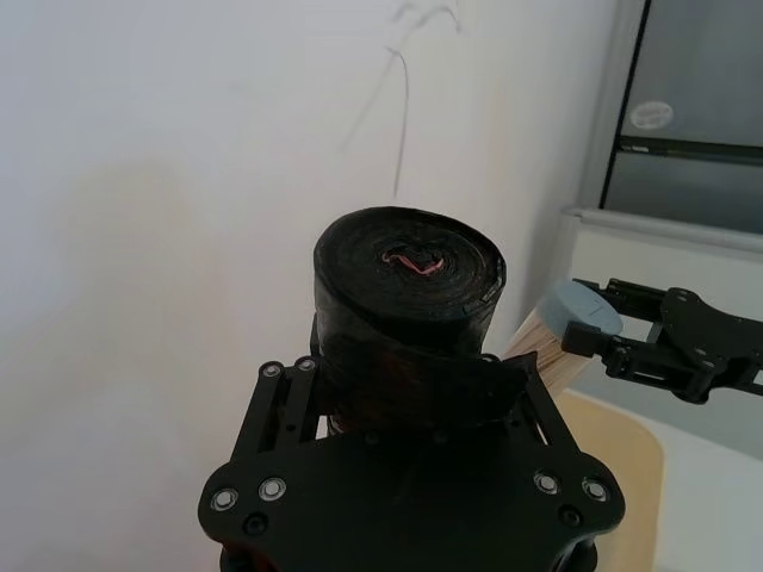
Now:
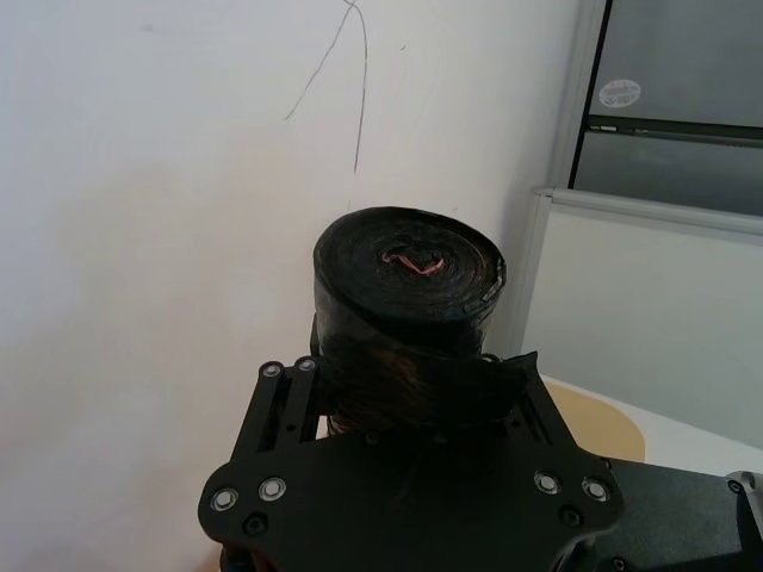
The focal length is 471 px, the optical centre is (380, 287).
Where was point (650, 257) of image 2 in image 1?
[678, 278]
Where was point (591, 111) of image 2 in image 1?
[623, 132]
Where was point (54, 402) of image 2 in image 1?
[145, 391]
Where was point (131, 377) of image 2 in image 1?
[202, 373]
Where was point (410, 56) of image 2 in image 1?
[447, 91]
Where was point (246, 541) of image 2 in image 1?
on the gripper
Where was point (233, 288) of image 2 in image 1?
[286, 300]
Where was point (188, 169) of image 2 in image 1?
[255, 199]
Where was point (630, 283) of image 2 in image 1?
hidden
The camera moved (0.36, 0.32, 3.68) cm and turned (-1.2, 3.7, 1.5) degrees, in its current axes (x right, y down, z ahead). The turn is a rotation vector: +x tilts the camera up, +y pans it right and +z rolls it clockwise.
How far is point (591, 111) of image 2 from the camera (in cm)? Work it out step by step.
In image 1: (623, 132)
Lens distortion: small
With the camera's turn undone = (623, 132) rotated by (1.2, -3.7, -1.5) degrees = (583, 120)
Shift in y = 120 - 111 = 9 px, too small to triangulate
Depth by eye: about 78.8 cm
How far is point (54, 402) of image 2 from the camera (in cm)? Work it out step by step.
In image 1: (145, 391)
Lens distortion: small
With the camera's turn undone = (145, 391) rotated by (1.2, -3.7, -1.5) degrees = (110, 391)
Shift in x = 110 - 54 = 56 px
Pixels from centre = 110 - 380 = -270 px
Depth = (focal length * move right - pixels from centre * move ahead) / shift = (471 * 0.36 - (-270) * 3.68) / 56 = (169.56 - (-993.6)) / 56 = 1163.16 / 56 = 20.8 cm
